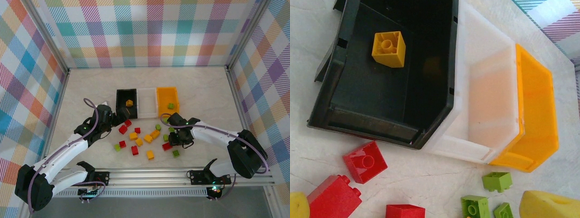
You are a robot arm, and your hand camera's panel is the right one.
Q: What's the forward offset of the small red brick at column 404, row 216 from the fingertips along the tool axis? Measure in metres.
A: 0.082
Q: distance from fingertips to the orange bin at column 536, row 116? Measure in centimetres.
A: 35.6
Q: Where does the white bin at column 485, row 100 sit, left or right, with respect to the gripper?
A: right
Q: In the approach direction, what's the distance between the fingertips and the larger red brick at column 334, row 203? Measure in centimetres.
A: 6.1
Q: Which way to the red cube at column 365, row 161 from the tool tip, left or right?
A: left
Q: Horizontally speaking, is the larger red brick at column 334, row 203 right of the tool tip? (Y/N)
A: N
